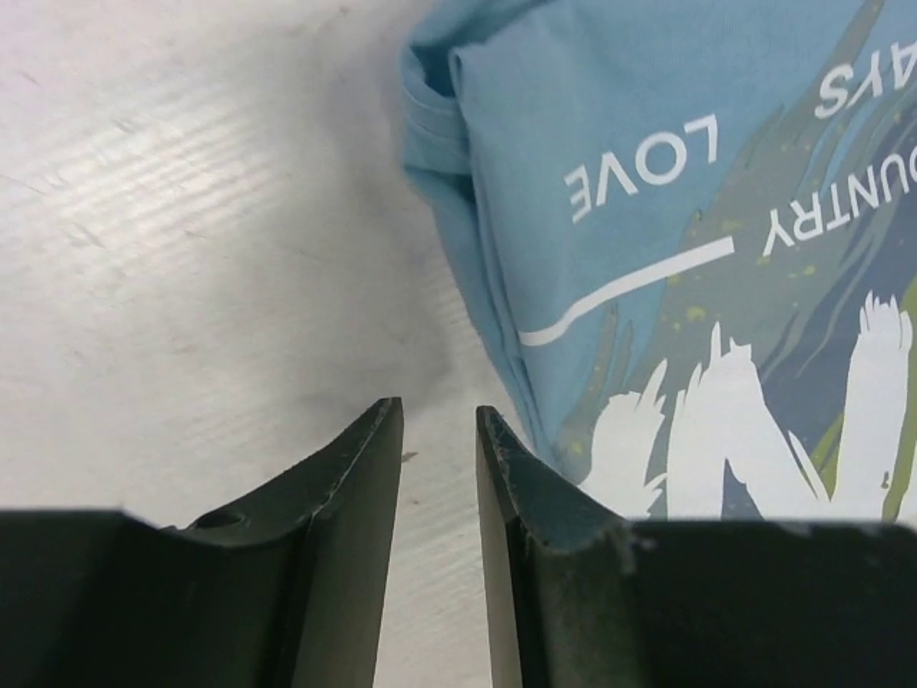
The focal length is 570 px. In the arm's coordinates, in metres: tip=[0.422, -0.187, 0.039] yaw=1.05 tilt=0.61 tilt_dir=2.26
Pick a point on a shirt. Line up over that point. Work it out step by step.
Shirt: at (688, 215)
Where the gripper would land: (421, 383)
Offset right in the picture ≈ 0.083 m
Offset up in the picture ≈ 0.049 m
Picture right, in the arm's axes = (cos(yaw), sin(yaw)) = (cos(1.05), sin(1.05)) = (0.498, 0.867)
Picture up, in the arm's axes = (-sin(yaw), cos(yaw)) = (-0.867, 0.498)
Move = offset right × picture right + offset up × picture up = 0.083 × (0.498, 0.867) + 0.049 × (-0.867, 0.498) = (-0.001, 0.096) m
Goal = tip + move = (0.422, -0.187) + (-0.001, 0.096) = (0.421, -0.091) m
Distance to move = √((-0.001)² + 0.096²) = 0.096 m
Lined up before the move (within 0.02 m)? 0.096 ≥ 0.02, so no
